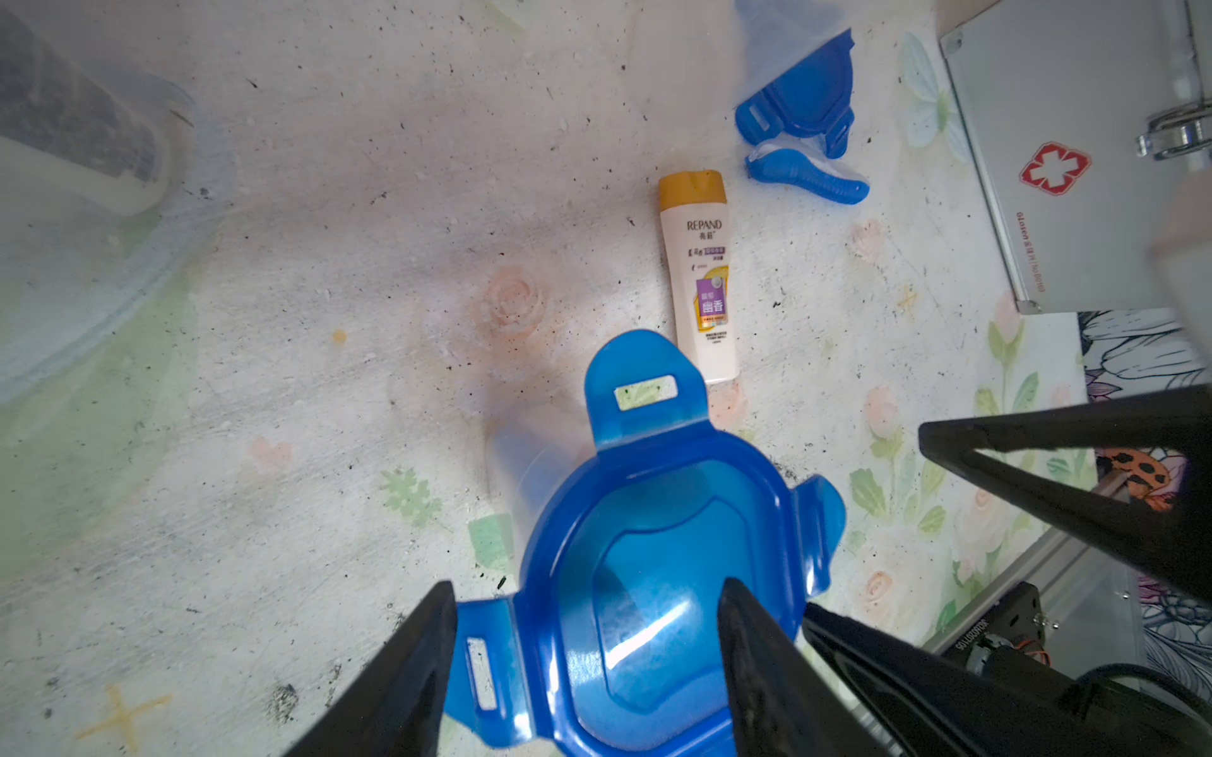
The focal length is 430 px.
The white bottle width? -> 34 millimeters
